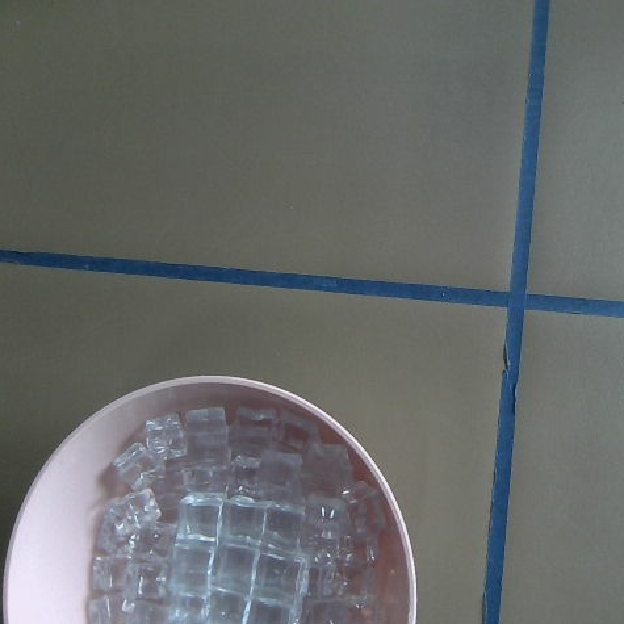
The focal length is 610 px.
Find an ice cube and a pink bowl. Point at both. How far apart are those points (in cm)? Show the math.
Ice cube: at (138, 465), depth ~ 34.3 cm
Pink bowl: at (50, 551), depth ~ 32.0 cm
Gap across the image ~ 5.4 cm
Depth gap = 34.3 - 32.0 = 2.3 cm
Total distance = sqrt(gap across the image**2 + depth gap**2) = sqrt(5.4**2 + 2.3**2) = 5.9 cm
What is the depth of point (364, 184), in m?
0.40
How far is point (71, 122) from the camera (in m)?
0.43
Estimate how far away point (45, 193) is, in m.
0.42
